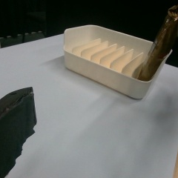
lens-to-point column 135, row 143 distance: 24 centimetres
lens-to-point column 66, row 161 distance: 21 centimetres
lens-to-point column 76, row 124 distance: 26 centimetres
